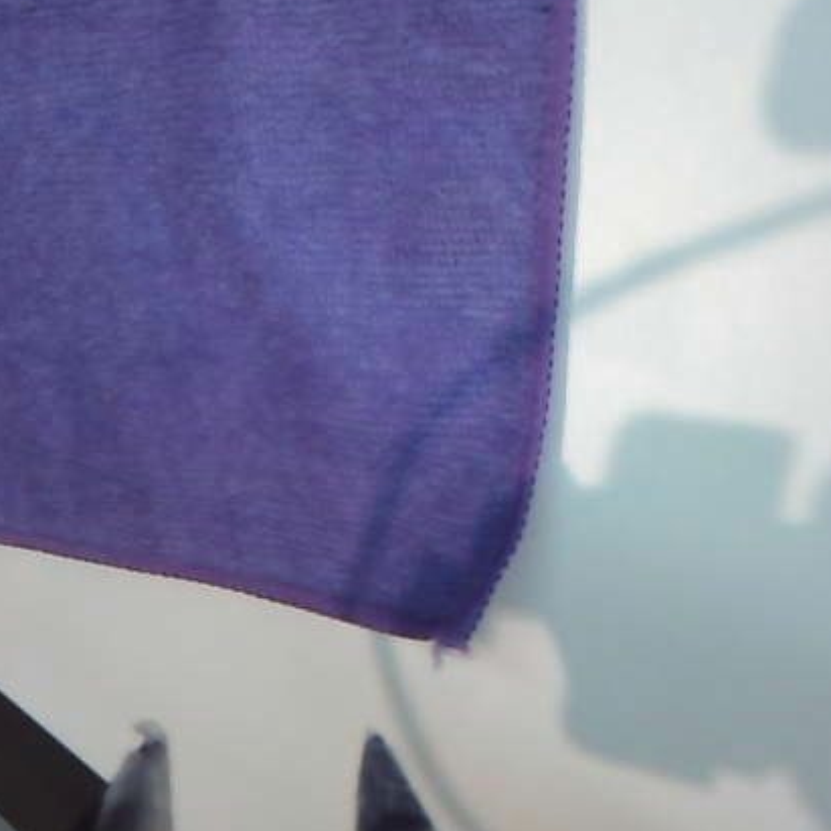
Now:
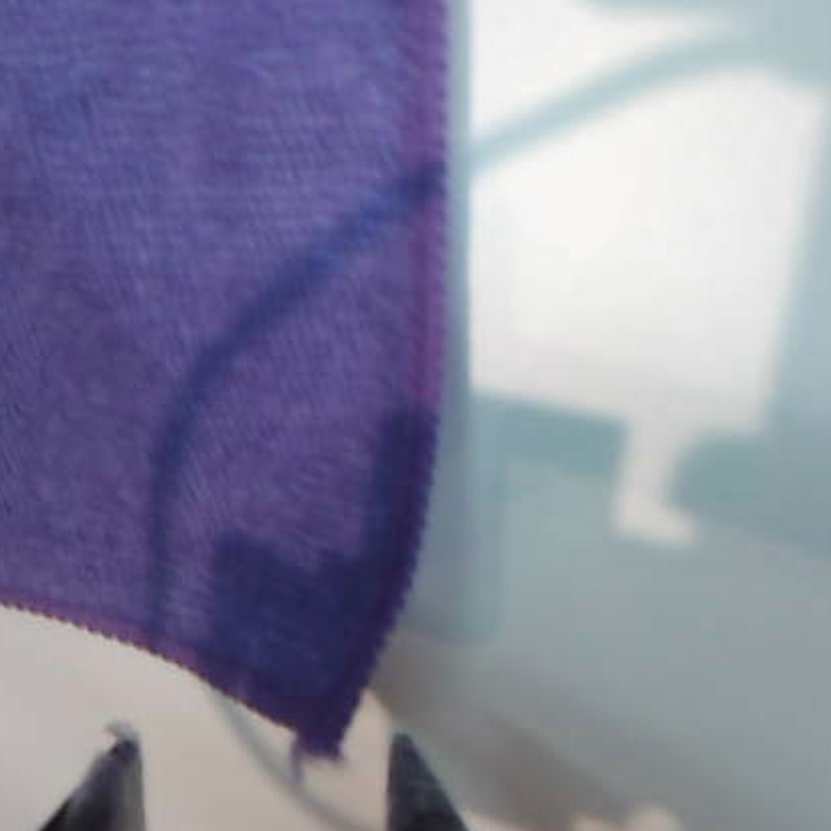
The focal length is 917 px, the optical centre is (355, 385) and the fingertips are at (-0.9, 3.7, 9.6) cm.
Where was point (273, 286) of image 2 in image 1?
[432, 333]
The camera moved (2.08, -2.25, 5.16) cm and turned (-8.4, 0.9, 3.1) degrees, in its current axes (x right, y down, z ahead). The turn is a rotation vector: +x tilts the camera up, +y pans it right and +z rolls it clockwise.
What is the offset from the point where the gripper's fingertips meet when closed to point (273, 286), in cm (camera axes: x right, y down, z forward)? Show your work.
Match in image 1: (432, 333)
Lens distortion: small
Without the rotation = (432, 333) rotated by (8.4, -0.9, -3.1) degrees = (412, 192)
Shift in x = 412 - 273 = 139 px
Pixels from centre = 412 - 355 = 57 px
Depth = (focal length * move right - pixels from centre * move ahead) / shift = (917 * 2.08 - 57 * 5.16) / 139 = (1907.36 - 294.12) / 139 = 1613.24 / 139 = 11.6 cm
Right of the camera = (x - centre x) * depth / focal length = (273 - 355) * 11.6 / 917 = -1.0 cm
Down from the camera = (y - centre y) * depth / focal length = (286 - 385) * 11.6 / 917 = -1.3 cm
From the fingertips = (right, down, depth) - fingertips = (-1.0, -1.3, 11.6) - (-0.9, 3.7, 9.6) = (-0.1, -5.0, 2.0) cm
If I closed now, would that point be between the fingertips? no
